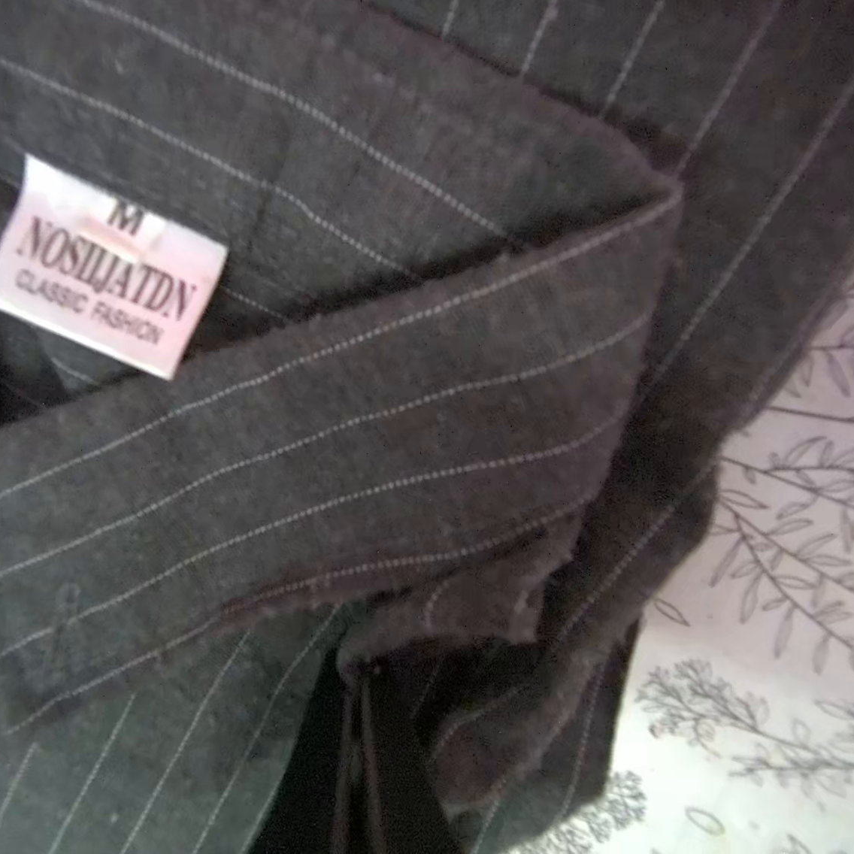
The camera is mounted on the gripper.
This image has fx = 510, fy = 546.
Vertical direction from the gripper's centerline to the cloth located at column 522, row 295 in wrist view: Up
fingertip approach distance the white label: 2 centimeters
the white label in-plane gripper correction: 4 centimeters left / 7 centimeters up
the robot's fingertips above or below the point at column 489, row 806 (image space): Above
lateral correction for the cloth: 3 centimeters right
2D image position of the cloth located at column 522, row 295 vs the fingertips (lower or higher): Higher
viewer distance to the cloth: 8 centimeters
